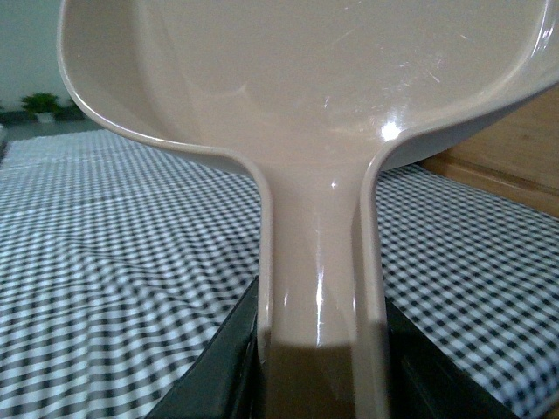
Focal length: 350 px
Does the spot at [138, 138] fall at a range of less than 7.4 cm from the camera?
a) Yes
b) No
b
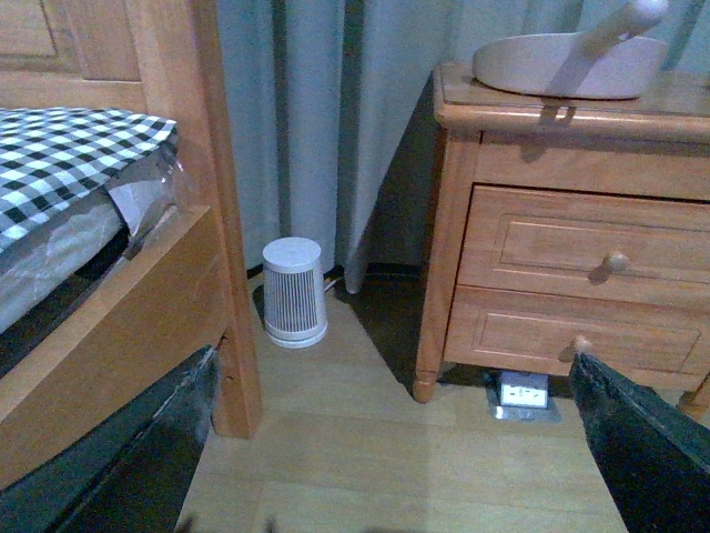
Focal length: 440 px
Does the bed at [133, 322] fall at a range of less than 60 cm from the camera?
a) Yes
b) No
a
